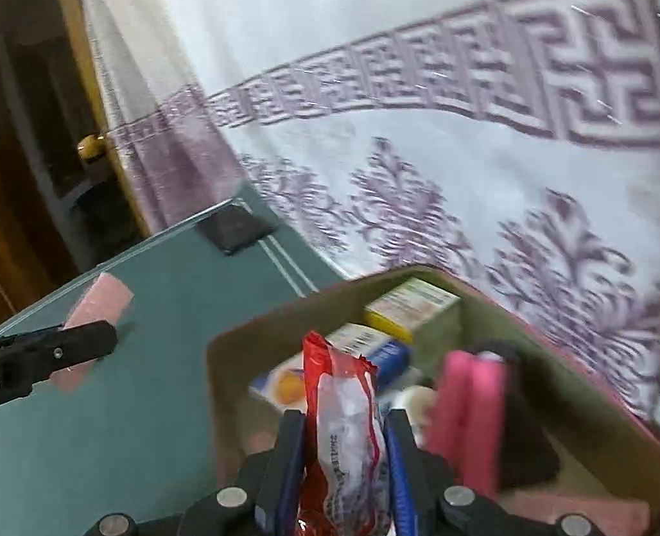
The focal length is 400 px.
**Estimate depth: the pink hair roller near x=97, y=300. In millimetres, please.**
It's about 187 mm away.

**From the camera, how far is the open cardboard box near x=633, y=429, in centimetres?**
Maybe 12.8 cm.

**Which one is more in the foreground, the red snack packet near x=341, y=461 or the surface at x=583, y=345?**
That would be the red snack packet near x=341, y=461.

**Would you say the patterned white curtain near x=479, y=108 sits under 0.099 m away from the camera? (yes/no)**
No

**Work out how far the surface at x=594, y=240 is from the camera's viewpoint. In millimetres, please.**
I'd say 114 mm.

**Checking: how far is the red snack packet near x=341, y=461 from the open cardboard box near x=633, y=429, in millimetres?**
Around 139 mm, point to point.

